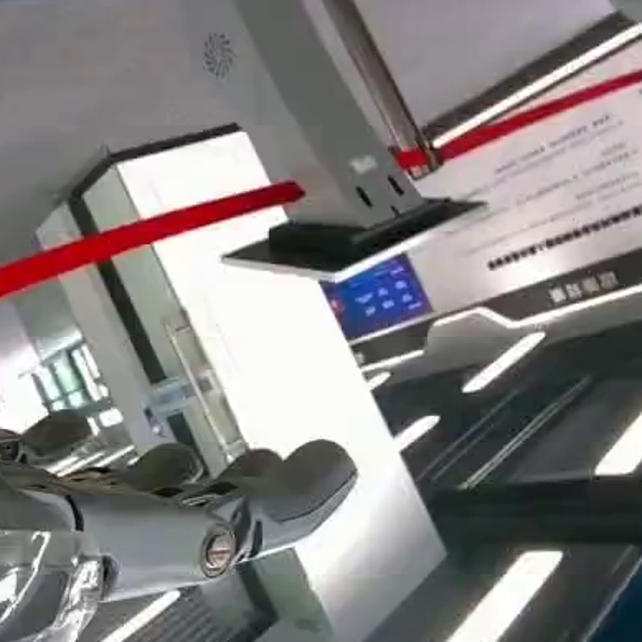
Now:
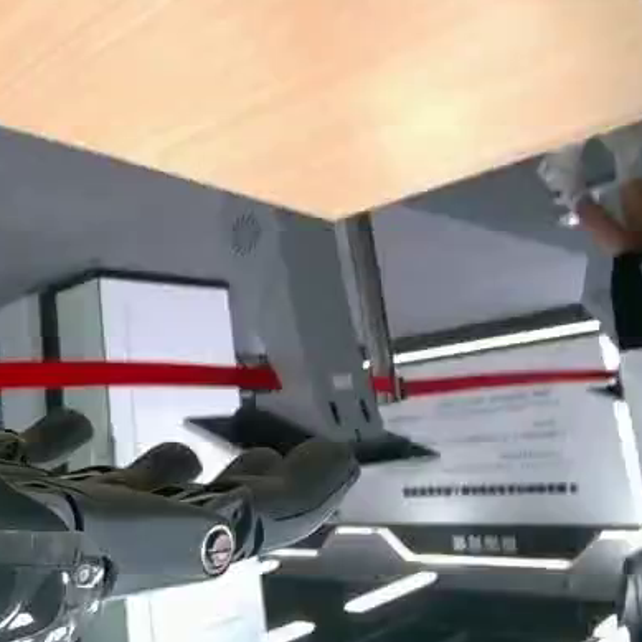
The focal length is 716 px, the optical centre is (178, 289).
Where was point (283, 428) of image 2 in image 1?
[316, 230]
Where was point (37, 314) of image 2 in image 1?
[70, 218]
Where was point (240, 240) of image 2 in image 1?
[216, 63]
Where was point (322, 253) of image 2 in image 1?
[304, 43]
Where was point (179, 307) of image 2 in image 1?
[199, 162]
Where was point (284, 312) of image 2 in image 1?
[283, 117]
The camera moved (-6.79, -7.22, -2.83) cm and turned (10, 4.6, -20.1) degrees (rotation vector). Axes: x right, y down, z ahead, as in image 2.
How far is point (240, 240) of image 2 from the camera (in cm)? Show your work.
Match in image 1: (216, 63)
Lens distortion: small
With the camera's turn undone = (216, 63) rotated by (-10, -4.6, 20.1) degrees = (210, 208)
Disparity in y = 208 - 240 = -32 px
Pixels from centre = 208 - 289 = -81 px
Depth = (focal length * move down - pixels from centre * move ahead) / disparity = (716 * (-7.22) - (-81) * (-2.83)) / (-32) = (-5169.52 - 229.23) / (-32) = -5398.75 / (-32) = 168.7 cm
